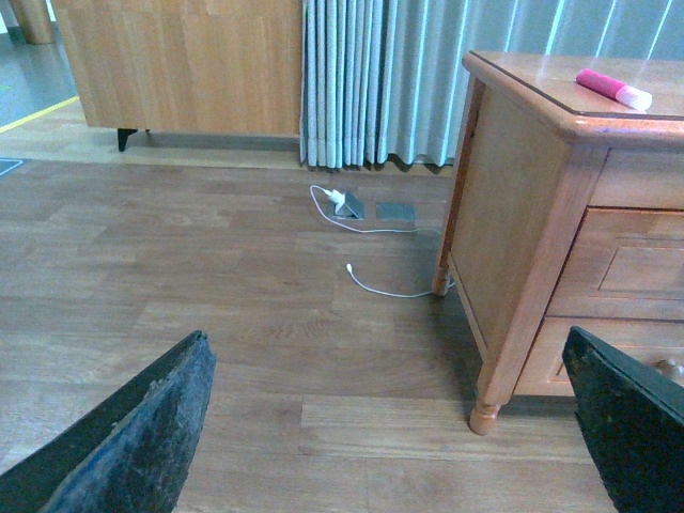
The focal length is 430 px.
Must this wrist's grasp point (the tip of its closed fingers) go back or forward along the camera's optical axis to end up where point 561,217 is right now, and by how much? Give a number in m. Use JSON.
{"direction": "forward", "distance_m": 0.347}

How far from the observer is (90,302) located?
94.4 cm

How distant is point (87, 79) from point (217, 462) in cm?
154.2

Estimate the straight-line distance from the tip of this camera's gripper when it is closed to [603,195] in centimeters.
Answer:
43.1

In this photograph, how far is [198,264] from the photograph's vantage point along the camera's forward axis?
1.08 metres

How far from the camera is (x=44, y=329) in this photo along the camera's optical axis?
0.87 metres

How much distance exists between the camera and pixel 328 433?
0.69 m

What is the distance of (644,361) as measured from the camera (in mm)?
569

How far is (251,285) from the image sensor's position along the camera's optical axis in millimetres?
1017

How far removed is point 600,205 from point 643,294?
15.2 centimetres

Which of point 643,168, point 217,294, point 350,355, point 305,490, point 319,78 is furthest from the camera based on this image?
point 319,78

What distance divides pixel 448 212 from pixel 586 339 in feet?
2.67

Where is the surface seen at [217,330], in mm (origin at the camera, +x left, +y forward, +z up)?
(258, 886, -142)

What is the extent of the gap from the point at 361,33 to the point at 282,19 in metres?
0.28

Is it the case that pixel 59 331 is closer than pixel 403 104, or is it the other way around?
pixel 59 331

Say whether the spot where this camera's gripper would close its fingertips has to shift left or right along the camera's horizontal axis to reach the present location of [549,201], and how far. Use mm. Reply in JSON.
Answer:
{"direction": "right", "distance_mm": 210}

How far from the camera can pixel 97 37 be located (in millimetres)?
1479

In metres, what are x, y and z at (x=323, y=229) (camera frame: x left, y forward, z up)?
(0.054, 1.250, 0.097)

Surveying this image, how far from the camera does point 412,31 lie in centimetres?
140.5

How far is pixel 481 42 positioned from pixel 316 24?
21.77 inches

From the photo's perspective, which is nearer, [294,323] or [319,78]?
[294,323]

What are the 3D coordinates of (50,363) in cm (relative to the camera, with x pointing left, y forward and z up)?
(54.7, 79.4, -19.1)

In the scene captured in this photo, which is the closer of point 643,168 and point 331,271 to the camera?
point 643,168

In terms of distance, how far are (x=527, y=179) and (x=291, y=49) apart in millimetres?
1234

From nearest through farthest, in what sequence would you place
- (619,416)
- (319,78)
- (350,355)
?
1. (619,416)
2. (350,355)
3. (319,78)

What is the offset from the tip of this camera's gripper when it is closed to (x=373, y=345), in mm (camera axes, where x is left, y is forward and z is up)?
(-56, 762, -147)

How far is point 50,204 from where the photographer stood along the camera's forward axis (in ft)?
4.36
